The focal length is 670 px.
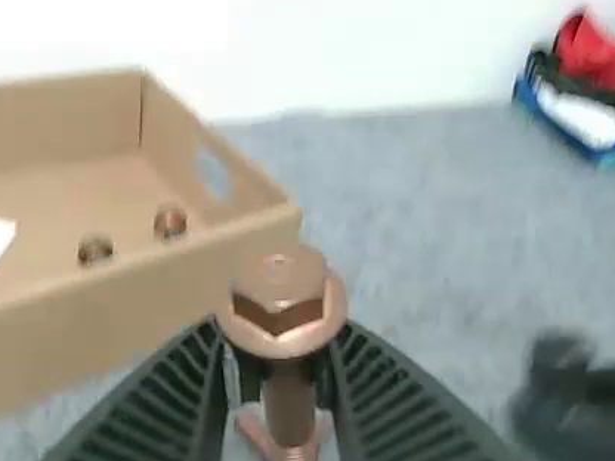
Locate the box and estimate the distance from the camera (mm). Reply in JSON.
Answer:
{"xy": [71, 327], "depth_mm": 306}

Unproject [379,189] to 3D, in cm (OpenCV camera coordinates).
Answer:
(5.8, -3.3, 53.2)

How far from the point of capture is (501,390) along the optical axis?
0.384m

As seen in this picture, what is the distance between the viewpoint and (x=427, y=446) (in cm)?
9.2

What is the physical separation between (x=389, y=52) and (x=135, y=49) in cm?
24.0

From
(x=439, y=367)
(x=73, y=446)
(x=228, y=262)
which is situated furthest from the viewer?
(x=439, y=367)

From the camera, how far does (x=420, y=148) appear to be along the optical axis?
1.982ft

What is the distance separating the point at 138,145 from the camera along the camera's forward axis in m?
0.499

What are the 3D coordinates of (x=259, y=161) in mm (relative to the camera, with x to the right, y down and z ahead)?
(-39, -55, 533)

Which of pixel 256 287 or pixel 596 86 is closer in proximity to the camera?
pixel 256 287

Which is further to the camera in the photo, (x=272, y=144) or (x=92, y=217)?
(x=272, y=144)

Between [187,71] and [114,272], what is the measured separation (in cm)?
28.0

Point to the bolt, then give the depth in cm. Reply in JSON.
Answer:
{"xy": [283, 294], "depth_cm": 11.4}

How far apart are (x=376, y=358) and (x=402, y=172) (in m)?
0.459

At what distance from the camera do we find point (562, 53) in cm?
68.9

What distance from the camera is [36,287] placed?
0.935 ft

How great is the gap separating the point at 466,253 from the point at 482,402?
137 mm

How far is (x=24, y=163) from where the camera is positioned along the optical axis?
453mm

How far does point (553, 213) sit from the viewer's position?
554mm
